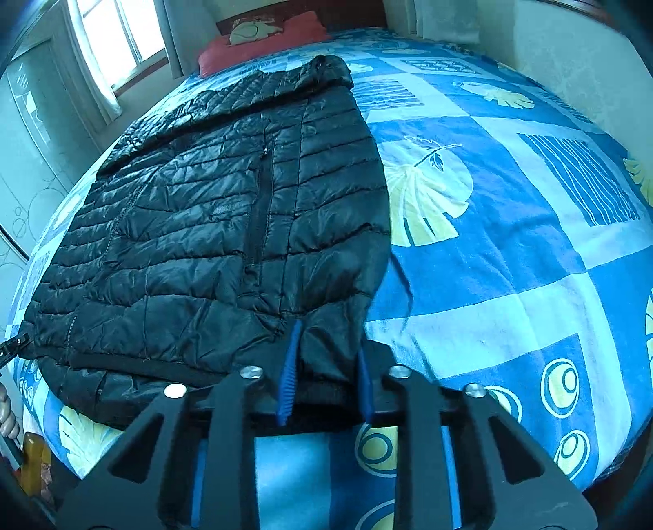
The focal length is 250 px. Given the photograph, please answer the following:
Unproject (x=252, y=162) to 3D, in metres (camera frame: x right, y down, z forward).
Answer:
(-0.072, -0.099, 0.222)

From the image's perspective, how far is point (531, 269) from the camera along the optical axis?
123 millimetres

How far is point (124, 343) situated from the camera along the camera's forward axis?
0.390ft

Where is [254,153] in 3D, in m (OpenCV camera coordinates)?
(-0.073, -0.112, 0.231)

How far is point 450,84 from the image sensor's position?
29.6 centimetres

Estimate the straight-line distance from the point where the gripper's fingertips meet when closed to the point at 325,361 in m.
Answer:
0.029

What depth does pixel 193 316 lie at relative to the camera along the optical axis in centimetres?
13.0

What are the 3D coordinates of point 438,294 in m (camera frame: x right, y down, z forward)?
(0.061, 0.016, 0.131)

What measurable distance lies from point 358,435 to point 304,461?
0.028m

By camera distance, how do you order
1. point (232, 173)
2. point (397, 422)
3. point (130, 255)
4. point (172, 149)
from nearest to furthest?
point (397, 422) → point (130, 255) → point (232, 173) → point (172, 149)

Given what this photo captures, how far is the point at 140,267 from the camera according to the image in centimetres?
15.7

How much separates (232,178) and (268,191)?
2.01 inches

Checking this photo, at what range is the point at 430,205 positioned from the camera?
164mm

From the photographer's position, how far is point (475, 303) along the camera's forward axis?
12.3cm

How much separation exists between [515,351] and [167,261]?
0.749 feet

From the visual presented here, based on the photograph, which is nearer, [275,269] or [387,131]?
[275,269]

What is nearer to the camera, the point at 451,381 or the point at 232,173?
the point at 451,381

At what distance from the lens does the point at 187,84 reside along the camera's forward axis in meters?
1.013

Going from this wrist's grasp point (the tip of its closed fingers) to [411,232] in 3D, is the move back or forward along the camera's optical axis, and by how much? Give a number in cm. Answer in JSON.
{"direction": "forward", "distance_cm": 2.6}

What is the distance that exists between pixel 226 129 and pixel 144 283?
24.2 cm

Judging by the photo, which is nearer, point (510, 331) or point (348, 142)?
point (510, 331)

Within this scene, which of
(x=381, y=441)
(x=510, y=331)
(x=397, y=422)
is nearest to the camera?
(x=397, y=422)

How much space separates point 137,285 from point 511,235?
0.875 feet

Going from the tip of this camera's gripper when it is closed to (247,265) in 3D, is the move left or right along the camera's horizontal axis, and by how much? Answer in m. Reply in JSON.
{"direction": "left", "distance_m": 0.051}

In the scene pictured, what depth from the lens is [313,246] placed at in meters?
0.148

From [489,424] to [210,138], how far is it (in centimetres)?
37.6

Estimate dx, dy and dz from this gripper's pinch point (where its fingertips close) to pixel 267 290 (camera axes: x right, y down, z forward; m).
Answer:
(-0.035, -0.023, 0.010)
